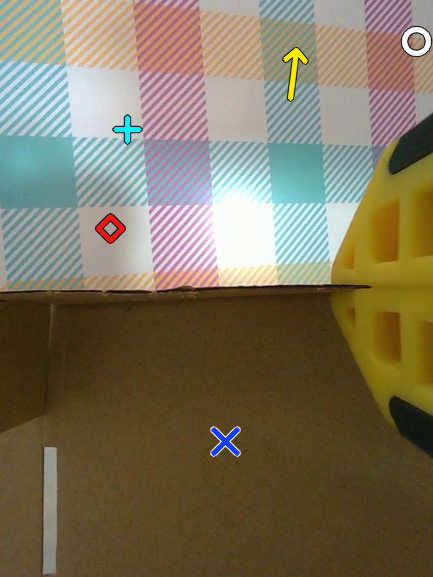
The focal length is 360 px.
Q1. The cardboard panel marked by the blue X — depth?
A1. By my estimate, the cardboard panel marked by the blue X is 13.5 centimetres from the camera.

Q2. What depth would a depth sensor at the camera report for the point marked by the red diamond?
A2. The camera sees the point marked by the red diamond at a depth of 45.3 centimetres.

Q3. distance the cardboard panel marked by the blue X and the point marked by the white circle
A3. Straight-line distance, the cardboard panel marked by the blue X to the point marked by the white circle: 71.6 centimetres.

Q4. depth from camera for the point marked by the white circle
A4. Seen from the camera, the point marked by the white circle lies at a depth of 57.3 centimetres.

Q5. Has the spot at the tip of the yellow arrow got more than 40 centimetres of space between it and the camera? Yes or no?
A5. yes

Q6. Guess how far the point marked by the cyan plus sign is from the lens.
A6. The point marked by the cyan plus sign appears at a camera distance of 45.6 centimetres.

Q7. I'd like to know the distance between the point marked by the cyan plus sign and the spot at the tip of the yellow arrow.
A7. From the point marked by the cyan plus sign to the spot at the tip of the yellow arrow it is 28.0 centimetres.

